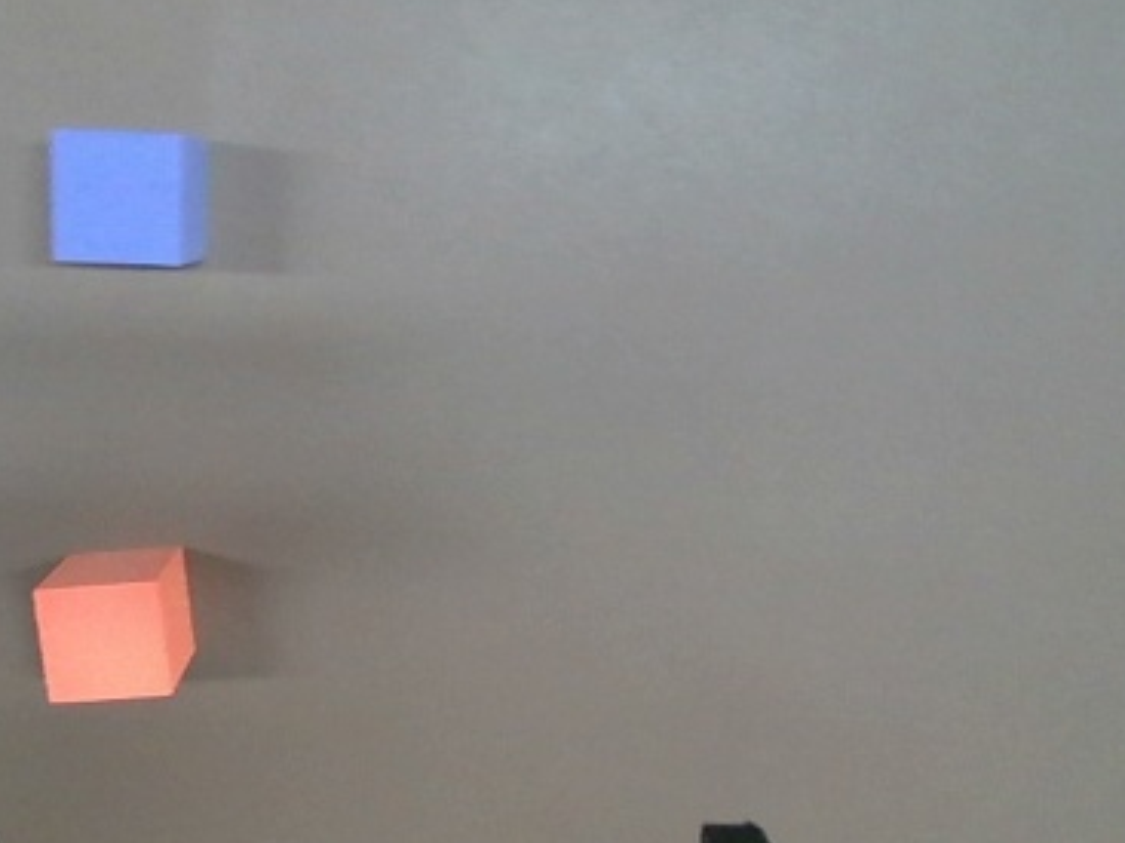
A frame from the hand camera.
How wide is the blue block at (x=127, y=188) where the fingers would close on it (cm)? The blue block at (x=127, y=188): about 7.0cm.
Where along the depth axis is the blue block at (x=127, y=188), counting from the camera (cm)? That's 54.3cm.
